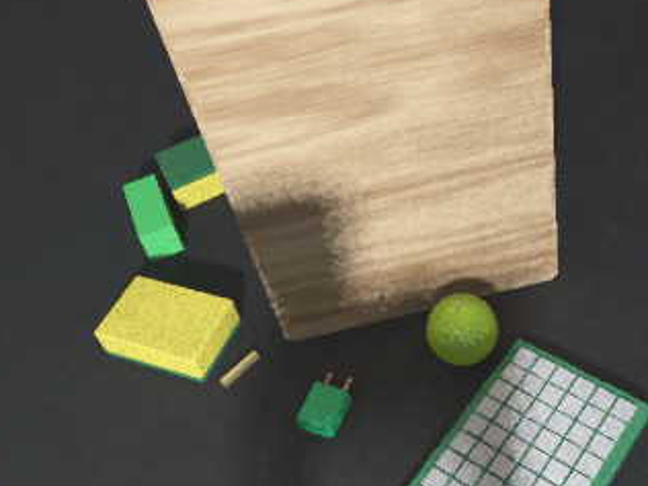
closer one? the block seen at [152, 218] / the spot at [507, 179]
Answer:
the spot at [507, 179]
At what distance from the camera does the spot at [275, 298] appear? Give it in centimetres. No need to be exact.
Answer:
80 cm
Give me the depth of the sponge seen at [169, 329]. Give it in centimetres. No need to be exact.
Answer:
84 cm
